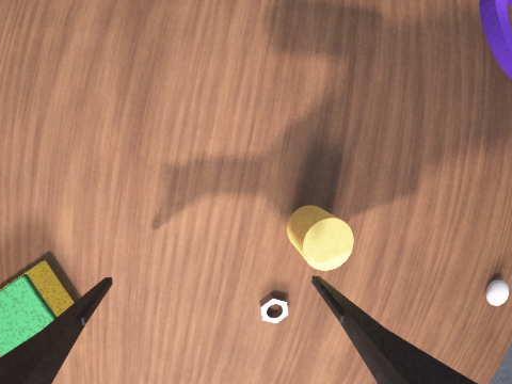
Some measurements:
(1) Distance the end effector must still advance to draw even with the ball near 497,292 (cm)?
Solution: 3.4 cm.
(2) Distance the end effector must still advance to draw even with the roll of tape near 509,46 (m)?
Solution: Still 0.034 m.
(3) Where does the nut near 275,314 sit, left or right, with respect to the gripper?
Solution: Pretty sure it's right.
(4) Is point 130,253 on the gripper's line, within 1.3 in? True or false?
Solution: false
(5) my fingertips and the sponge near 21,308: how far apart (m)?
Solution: The gap is 0.149 m.
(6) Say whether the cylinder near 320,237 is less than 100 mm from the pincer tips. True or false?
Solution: true
